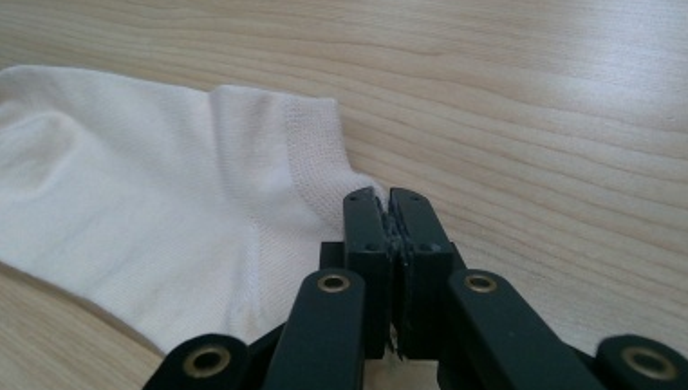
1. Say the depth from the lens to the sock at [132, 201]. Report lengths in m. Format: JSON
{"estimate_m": 0.133}
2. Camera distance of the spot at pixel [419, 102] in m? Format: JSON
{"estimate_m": 0.154}
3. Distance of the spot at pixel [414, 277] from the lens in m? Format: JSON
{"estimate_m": 0.074}
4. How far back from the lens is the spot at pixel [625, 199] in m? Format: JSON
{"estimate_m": 0.117}
